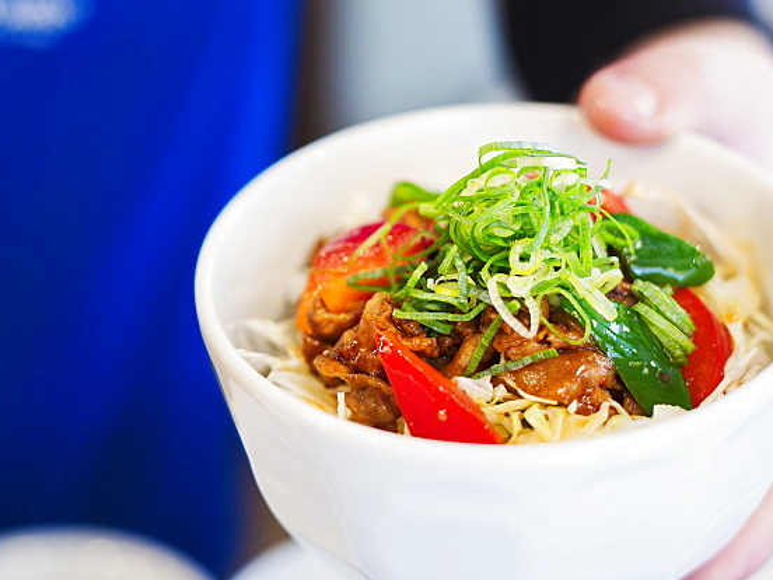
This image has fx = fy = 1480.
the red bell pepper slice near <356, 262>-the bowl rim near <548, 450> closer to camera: The bowl rim
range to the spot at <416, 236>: 36 centimeters
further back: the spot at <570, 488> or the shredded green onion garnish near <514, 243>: The shredded green onion garnish near <514, 243>
